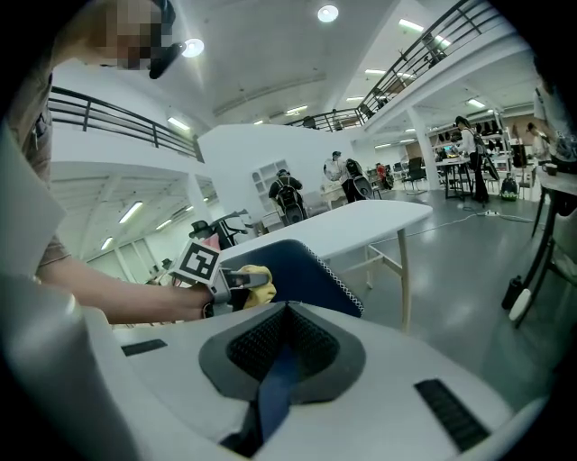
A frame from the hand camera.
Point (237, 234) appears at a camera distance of 242.6 cm.
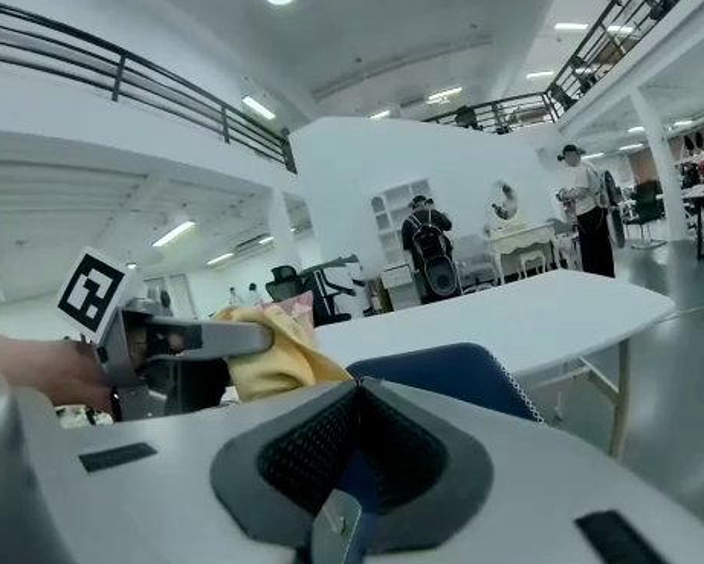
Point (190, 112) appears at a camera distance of 207.5 cm.
